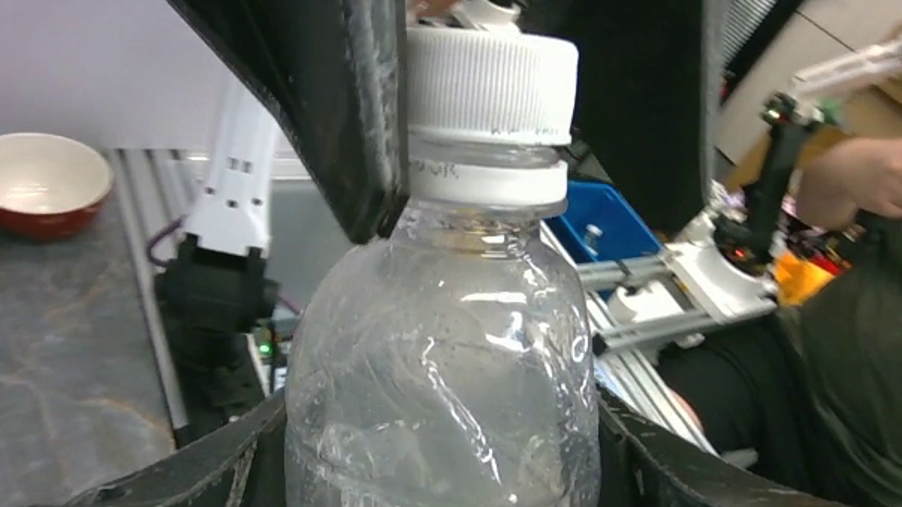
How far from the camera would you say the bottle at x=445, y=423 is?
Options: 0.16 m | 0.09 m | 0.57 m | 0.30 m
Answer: 0.09 m
